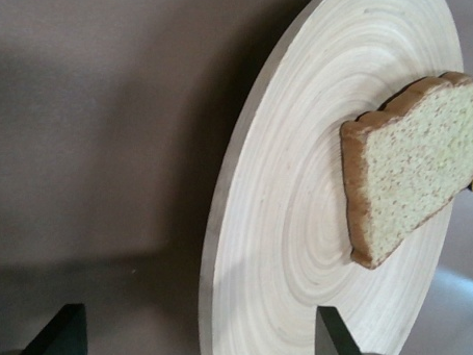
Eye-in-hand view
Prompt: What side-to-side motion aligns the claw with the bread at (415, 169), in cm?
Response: right 15.0

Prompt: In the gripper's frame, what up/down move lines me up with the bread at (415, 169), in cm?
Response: up 5.7

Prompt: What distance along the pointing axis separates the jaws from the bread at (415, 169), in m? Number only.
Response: 0.138

